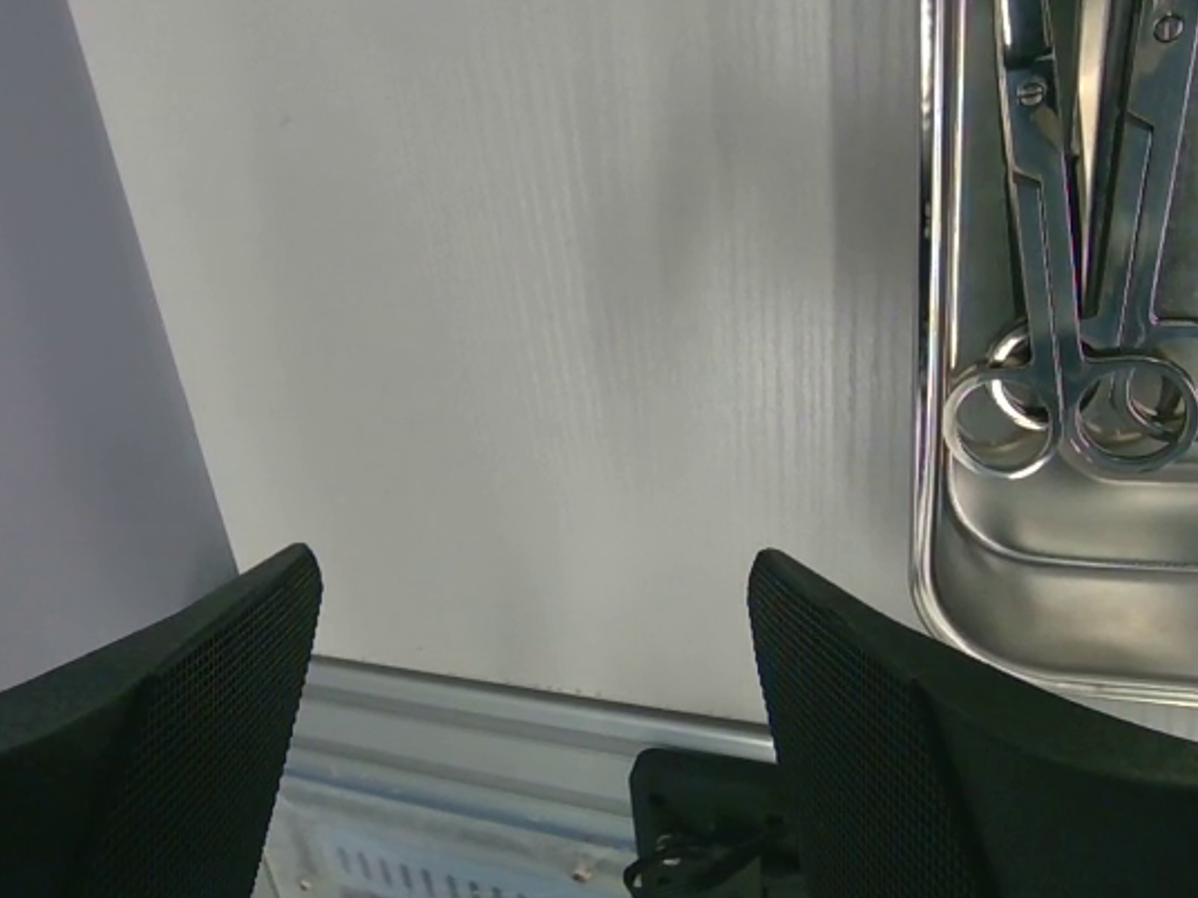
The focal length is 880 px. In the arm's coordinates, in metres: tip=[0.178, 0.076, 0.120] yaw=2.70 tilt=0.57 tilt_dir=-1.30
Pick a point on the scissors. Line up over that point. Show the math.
Scissors: at (1065, 371)
Going straight down, the gripper lands at: (691, 358)
Error right in the image ≈ 0.090 m
Error up in the image ≈ 0.011 m
Image right, in the arm's axes = (cos(yaw), sin(yaw)) = (cos(2.70), sin(2.70)) = (-0.904, 0.427)
Image up, in the arm's axes = (-sin(yaw), cos(yaw)) = (-0.427, -0.904)
Move = error right · image right + error up · image up = 0.090 · (-0.904, 0.427) + 0.011 · (-0.427, -0.904) = (-0.086, 0.028) m
Goal = tip + move = (0.178, 0.076) + (-0.086, 0.028) = (0.092, 0.104) m
Length of the move = √((-0.086)² + 0.028²) = 0.090 m
Lined up before moving (within 0.02 m)? 0.090 ≥ 0.02, so no
